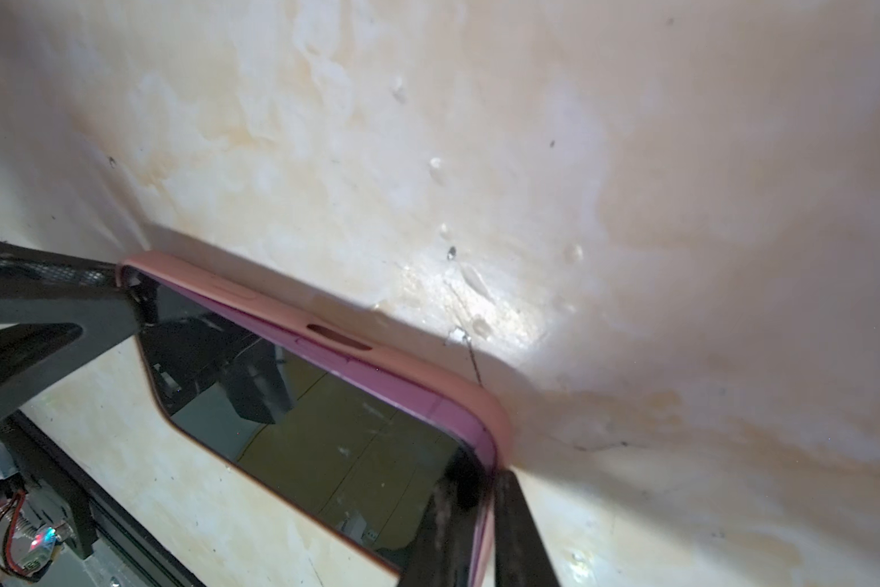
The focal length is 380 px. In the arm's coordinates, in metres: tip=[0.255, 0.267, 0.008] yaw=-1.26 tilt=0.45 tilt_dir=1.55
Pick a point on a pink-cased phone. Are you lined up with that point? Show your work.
Pink-cased phone: pixel (420, 388)
Where the gripper would land: (470, 492)
Error right in the picture ≈ -0.016 m
Error up in the picture ≈ 0.022 m
Picture right, in the arm's axes = (cos(yaw), sin(yaw)) = (cos(-1.26), sin(-1.26)) = (0.306, -0.952)
Picture up, in the arm's axes = (-sin(yaw), cos(yaw)) = (0.952, 0.306)
Move = error right × picture right + error up × picture up = -0.016 × (0.306, -0.952) + 0.022 × (0.952, 0.306) = (0.016, 0.022) m
Goal = tip + move = (0.255, 0.267) + (0.016, 0.022) = (0.271, 0.289) m
Distance to move = √(0.016² + 0.022²) = 0.027 m
Lined up (within 0.02 m)? 0.027 ≥ 0.02, so no
